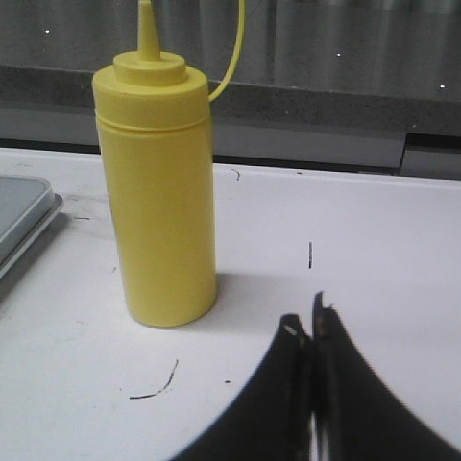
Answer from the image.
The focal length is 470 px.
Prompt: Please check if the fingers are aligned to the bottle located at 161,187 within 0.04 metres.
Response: No.

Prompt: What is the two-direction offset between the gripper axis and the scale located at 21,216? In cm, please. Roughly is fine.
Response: Left 22 centimetres and down 5 centimetres.

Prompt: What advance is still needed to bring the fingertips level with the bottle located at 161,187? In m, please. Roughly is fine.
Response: 0.16 metres.

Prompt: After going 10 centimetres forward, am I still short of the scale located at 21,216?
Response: Yes.

